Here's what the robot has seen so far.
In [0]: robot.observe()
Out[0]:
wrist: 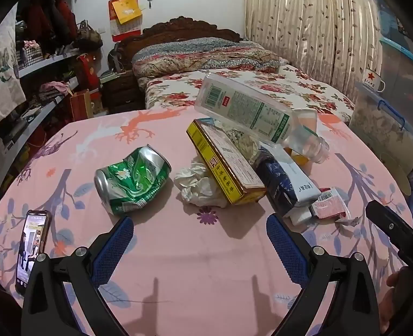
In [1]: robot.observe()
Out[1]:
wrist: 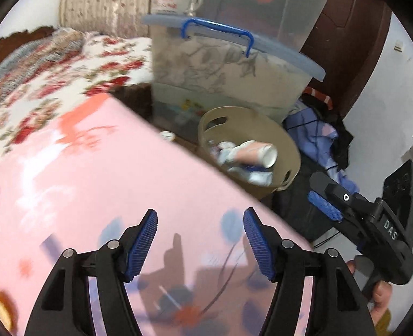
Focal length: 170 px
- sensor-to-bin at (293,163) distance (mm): 309
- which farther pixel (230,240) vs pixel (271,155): pixel (271,155)
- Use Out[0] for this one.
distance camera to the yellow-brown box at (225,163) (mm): 172
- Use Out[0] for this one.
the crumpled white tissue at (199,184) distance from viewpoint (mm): 197
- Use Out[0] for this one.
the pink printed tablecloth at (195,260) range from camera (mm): 163
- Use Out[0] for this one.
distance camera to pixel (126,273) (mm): 144
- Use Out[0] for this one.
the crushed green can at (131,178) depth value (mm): 214
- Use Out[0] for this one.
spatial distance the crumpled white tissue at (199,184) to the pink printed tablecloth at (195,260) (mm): 89
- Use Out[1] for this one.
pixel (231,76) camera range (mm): 331
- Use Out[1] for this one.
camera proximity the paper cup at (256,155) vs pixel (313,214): paper cup at (256,155)
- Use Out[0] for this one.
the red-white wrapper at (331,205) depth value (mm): 201
